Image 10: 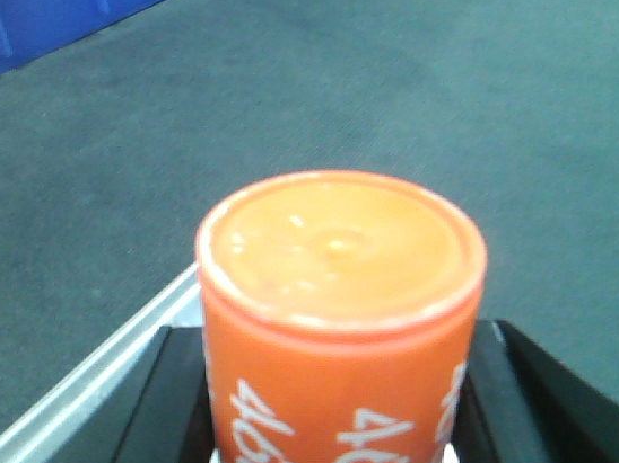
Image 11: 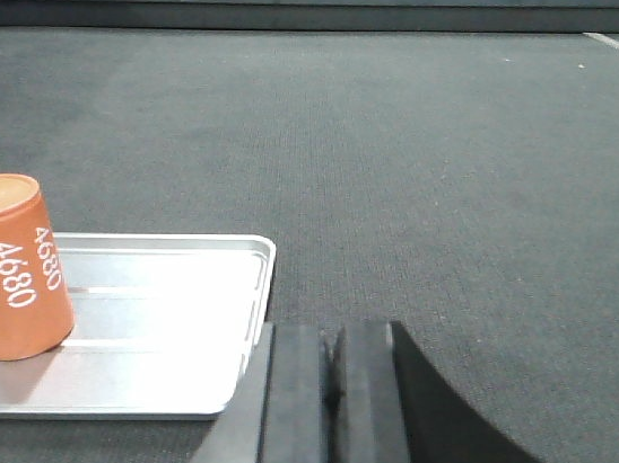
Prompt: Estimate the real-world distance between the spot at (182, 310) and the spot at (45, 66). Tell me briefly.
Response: Best guess: 22.0 inches.

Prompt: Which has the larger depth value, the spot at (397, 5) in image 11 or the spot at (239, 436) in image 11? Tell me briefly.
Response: the spot at (397, 5) in image 11

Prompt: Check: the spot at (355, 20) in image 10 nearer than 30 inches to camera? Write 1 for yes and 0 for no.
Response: 1

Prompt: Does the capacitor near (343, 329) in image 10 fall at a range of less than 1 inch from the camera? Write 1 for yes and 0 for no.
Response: 0

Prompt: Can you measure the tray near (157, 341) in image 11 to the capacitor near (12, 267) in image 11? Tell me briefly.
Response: roughly 3.1 inches

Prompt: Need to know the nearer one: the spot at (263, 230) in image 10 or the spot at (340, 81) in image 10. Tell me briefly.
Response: Closer: the spot at (263, 230) in image 10

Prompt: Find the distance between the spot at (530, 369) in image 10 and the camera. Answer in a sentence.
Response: The camera is 3.6 inches from the spot at (530, 369) in image 10.

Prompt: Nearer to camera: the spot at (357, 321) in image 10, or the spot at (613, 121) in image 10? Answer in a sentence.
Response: The spot at (357, 321) in image 10 is nearer.

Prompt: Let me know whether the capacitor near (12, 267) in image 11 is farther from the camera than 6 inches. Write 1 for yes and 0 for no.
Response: 1

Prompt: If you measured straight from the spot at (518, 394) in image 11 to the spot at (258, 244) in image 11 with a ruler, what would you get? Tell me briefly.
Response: Somewhere around 7.0 inches.

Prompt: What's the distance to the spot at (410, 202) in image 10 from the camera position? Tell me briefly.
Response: About 3.7 inches.

